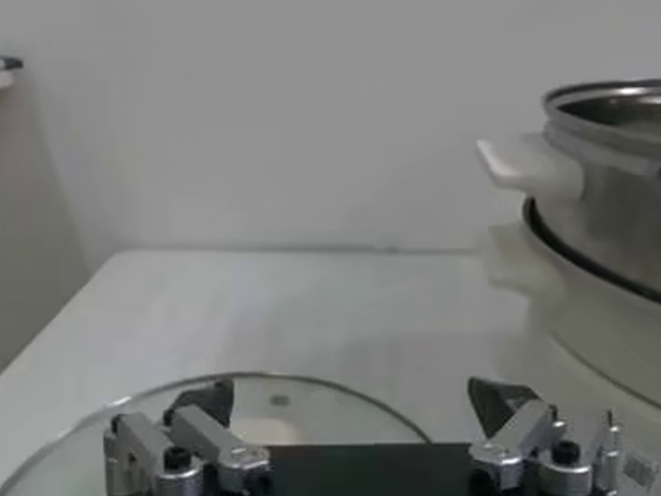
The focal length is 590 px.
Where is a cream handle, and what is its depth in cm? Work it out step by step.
Pixel: (528, 166)
Opposite edges: (485, 166), (579, 166)
Size in pixels = 579 − 485 = 94 px
Actual size ≈ 4.8 cm
Distance from the camera = focal length × actual size ÷ size in pixels = 590 × 4.8 ÷ 94 = 30.1 cm
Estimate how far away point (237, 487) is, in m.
0.152
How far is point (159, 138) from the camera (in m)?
0.659
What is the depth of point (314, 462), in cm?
16.8
